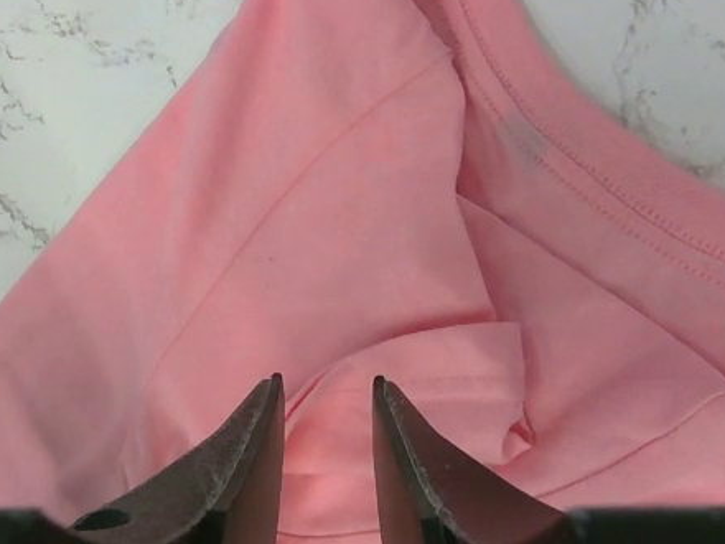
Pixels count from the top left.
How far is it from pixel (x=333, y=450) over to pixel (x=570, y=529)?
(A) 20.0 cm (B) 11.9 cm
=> (A)
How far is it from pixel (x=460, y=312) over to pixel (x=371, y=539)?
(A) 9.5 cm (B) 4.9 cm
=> (A)
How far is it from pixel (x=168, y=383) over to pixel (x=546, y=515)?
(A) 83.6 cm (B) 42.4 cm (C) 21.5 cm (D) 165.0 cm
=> (C)
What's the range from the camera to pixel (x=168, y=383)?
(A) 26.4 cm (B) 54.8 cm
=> (A)
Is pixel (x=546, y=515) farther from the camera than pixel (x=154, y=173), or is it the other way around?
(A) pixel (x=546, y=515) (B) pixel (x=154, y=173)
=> (B)
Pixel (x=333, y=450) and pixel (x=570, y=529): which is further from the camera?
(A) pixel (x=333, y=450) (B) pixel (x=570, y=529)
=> (A)
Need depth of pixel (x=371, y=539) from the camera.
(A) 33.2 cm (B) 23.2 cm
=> (B)
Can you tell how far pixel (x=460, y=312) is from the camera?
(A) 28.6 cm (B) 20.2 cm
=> (B)
